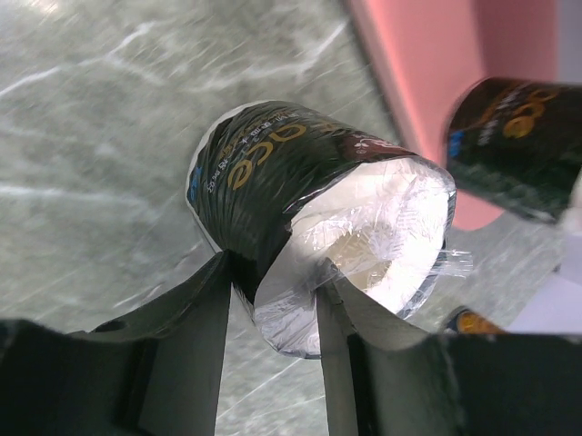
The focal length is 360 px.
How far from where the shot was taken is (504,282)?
55.0 centimetres

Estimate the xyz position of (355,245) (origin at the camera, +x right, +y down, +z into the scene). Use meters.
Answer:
(0.025, 0.010, 0.136)

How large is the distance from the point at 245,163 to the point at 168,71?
0.081 meters

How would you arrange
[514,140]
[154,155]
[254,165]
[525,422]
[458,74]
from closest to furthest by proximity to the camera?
[525,422]
[254,165]
[154,155]
[514,140]
[458,74]

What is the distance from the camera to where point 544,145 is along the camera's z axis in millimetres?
223

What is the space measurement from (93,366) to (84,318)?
7.85 inches

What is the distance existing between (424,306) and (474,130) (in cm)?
24.8

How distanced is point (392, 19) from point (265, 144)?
13.5 cm

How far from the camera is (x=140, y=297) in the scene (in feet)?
0.752

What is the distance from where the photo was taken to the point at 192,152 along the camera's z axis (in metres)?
0.211

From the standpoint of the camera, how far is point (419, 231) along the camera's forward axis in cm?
14.9

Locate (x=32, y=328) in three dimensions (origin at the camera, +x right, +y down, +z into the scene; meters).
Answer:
(-0.027, 0.011, 0.036)

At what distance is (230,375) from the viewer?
0.302 m

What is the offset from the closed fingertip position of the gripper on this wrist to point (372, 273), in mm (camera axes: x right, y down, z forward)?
(41, 5, 1)

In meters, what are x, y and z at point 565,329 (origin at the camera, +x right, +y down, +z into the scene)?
(0.497, 0.197, 0.636)

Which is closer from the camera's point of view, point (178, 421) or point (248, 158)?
point (178, 421)

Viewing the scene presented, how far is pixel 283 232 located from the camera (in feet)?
0.386

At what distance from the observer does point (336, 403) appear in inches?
3.11

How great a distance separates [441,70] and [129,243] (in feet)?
0.796

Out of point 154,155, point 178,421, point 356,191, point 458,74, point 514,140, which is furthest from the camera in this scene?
point 458,74

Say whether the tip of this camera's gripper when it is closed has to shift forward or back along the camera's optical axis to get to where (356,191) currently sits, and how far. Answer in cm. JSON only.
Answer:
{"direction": "back", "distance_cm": 2.7}

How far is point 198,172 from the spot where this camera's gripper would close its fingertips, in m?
0.068

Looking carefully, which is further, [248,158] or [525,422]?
[248,158]

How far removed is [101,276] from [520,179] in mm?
276

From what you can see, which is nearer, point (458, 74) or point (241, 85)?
point (241, 85)

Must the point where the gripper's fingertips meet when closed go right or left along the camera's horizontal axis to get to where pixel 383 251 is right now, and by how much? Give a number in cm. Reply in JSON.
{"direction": "right", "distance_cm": 4.4}

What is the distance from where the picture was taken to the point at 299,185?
12.1cm
